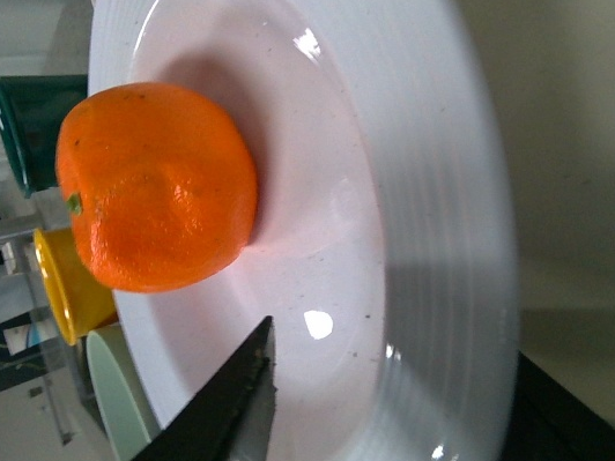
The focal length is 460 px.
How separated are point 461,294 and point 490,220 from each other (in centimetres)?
1.4

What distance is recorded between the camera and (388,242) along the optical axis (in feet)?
0.279

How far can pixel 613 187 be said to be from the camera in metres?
0.078

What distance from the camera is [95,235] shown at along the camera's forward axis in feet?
0.417

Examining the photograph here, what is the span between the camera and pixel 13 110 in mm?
246

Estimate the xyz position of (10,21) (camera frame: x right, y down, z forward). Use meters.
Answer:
(-0.233, -0.164, 0.364)

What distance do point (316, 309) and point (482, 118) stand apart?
0.098 meters

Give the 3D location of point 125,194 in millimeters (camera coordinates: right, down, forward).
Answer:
(-50, -10, 127)

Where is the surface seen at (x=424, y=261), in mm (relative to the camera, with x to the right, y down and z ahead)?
(20, 5, 78)

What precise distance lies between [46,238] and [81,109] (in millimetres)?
167

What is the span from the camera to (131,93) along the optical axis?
0.141 meters

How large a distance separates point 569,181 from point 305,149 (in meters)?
0.072

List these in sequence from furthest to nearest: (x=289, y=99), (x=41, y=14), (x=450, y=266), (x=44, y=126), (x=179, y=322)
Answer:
(x=41, y=14) > (x=44, y=126) > (x=179, y=322) > (x=289, y=99) > (x=450, y=266)

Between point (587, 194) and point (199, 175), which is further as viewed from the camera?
point (199, 175)

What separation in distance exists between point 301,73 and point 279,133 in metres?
0.021

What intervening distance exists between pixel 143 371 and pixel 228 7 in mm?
163

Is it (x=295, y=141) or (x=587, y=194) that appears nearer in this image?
(x=587, y=194)

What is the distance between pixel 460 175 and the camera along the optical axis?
6.9 centimetres

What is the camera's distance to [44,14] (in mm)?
365

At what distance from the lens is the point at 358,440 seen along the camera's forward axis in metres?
0.105

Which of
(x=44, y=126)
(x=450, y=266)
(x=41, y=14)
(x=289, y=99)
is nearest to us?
(x=450, y=266)

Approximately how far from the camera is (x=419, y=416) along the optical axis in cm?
8.6

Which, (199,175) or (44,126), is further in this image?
(44,126)
